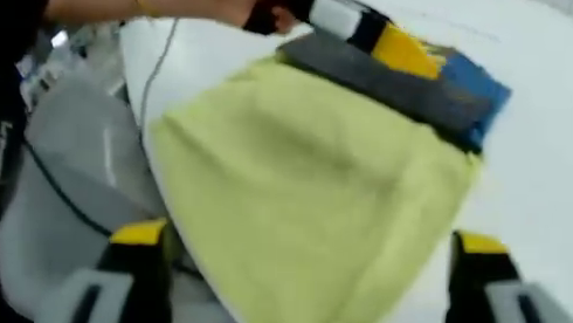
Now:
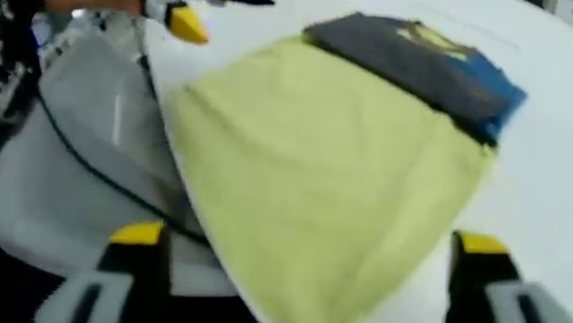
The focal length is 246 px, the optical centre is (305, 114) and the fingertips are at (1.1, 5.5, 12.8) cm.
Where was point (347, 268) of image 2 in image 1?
[340, 290]
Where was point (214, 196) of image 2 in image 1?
[202, 227]
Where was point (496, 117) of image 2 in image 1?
[480, 122]
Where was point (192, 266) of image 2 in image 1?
[192, 303]
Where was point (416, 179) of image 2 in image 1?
[403, 195]
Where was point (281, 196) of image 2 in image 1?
[267, 224]
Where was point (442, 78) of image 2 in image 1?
[421, 86]
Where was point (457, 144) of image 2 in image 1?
[442, 155]
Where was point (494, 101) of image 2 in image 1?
[477, 102]
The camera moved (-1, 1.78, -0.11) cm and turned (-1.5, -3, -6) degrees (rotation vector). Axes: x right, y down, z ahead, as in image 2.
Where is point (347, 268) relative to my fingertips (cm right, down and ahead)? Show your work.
Same point in image 1: (340, 290)
Lens distortion: too large to triangulate
Estimated depth ≈ 14.5 cm
Right of the camera ≈ 2.9 cm
Down from the camera ≈ 10.7 cm
From the fingertips = (right, down, depth) - fingertips = (2.9, 10.7, 14.5) - (1.1, 5.5, 12.8) = (1.8, 5.2, 1.7) cm
Between the fingers? no
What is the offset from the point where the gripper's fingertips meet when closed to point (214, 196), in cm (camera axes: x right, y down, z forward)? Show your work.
Same point in image 1: (202, 227)
Lens distortion: too large to triangulate
Estimated depth ≈ 20.2 cm
Right of the camera ≈ -8.2 cm
Down from the camera ≈ 7.4 cm
From the fingertips = (right, down, depth) - fingertips = (-8.2, 7.4, 20.2) - (1.1, 5.5, 12.8) = (-9.3, 1.9, 7.4) cm
Between the fingers? no
